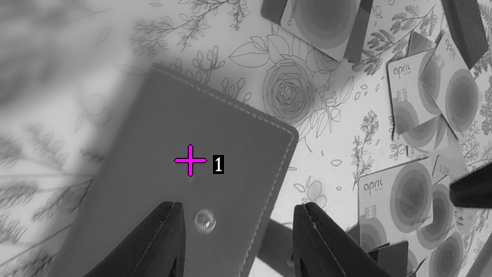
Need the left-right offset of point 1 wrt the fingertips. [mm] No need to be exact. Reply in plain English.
Just about 21 mm left.
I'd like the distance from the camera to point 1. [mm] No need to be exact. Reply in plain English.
The camera is 147 mm from point 1.
